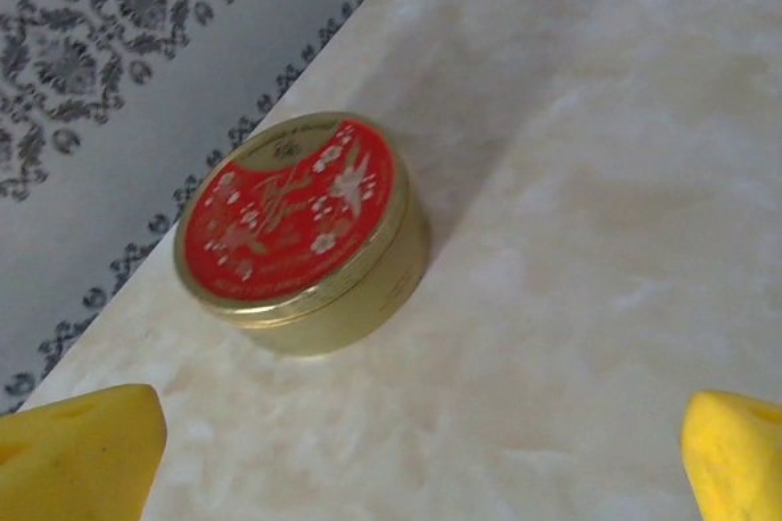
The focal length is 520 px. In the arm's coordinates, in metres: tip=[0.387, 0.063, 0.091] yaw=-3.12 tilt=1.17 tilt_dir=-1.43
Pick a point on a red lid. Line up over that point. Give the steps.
Red lid: pixel (303, 227)
Where the gripper would land: (488, 510)
Error right in the image ≈ -0.055 m
Error up in the image ≈ 0.088 m
Image right, in the arm's axes = (cos(yaw), sin(yaw)) = (cos(-3.12), sin(-3.12)) = (-1.000, -0.022)
Image up, in the arm's axes = (-sin(yaw), cos(yaw)) = (0.022, -1.000)
Move = error right × image right + error up × image up = -0.055 × (-1.000, -0.022) + 0.088 × (0.022, -1.000) = (0.057, -0.087) m
Target = tip + move = (0.387, 0.063) + (0.057, -0.087) = (0.444, -0.024) m
Length of the move = √(0.057² + (-0.087)²) = 0.104 m
Already lined up (within 0.02 m)? 0.104 ≥ 0.02, so no
